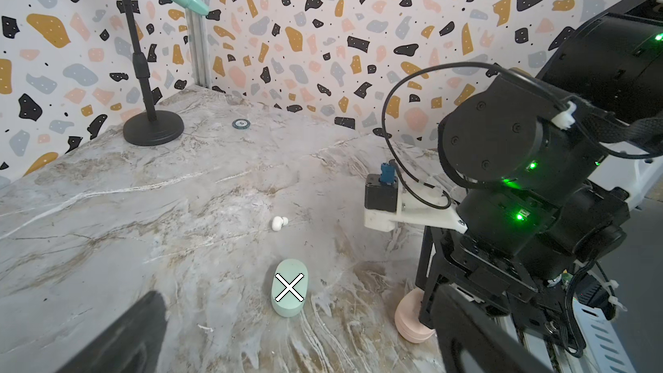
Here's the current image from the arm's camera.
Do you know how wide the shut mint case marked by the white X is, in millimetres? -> around 41 mm
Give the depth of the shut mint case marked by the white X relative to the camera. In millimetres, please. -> around 315 mm
